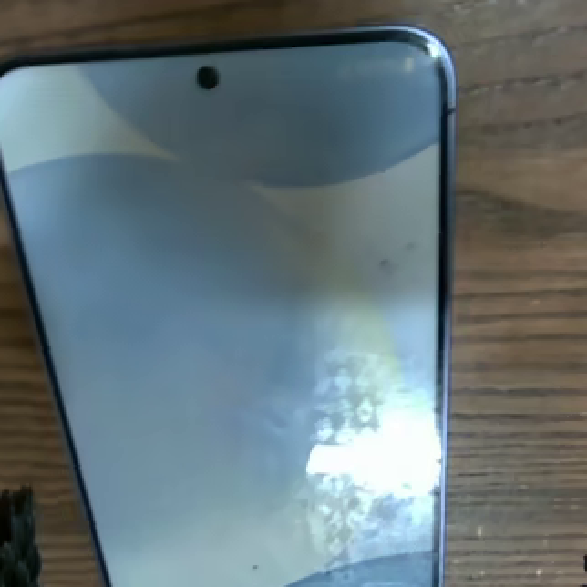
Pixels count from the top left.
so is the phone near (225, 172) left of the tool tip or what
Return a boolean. true
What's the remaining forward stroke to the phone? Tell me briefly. About 28 mm along the axis.
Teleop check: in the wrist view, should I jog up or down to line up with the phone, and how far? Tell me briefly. Around 52 mm up, I think.
